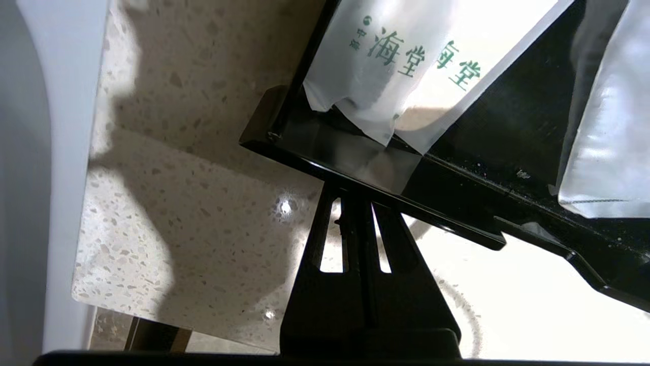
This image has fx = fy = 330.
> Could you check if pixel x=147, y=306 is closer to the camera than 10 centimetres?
No
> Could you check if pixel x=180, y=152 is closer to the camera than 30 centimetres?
Yes
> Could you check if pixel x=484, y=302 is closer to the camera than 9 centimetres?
No
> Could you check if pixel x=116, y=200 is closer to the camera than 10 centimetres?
No
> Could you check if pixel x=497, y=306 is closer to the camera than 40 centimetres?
Yes
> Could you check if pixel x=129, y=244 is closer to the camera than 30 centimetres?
Yes
